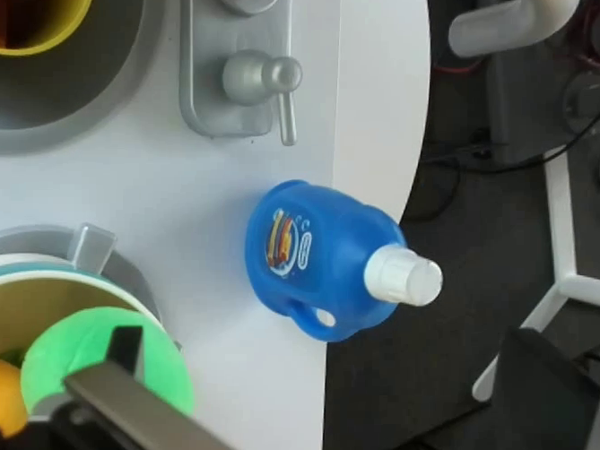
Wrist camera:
<question>is the counter located at 196,201 closer than 0.16 m to the camera</question>
<answer>no</answer>
<question>Quick one: the spot at 528,321 or the spot at 360,96, which is farther out from the camera?</question>
<answer>the spot at 528,321</answer>
<question>How much is the distance from the spot at 569,122 to the counter located at 196,201? [metres]</question>
<answer>approximately 1.85 m</answer>
<question>Not the pixel distance, the real one: how far is the spot at 565,177 from the spot at 590,280? [metres]</question>
<answer>approximately 0.37 m</answer>
<question>Who is nearer to the camera, the spot at 69,106 or the spot at 565,177?</question>
<answer>the spot at 69,106</answer>
<question>Camera-to-spot at 454,126 range? [metres]</question>
<answer>approximately 1.91 m</answer>
<question>How far does the spot at 590,280 lie from the point of view of this shot? [metres]</question>
<answer>approximately 2.29 m</answer>
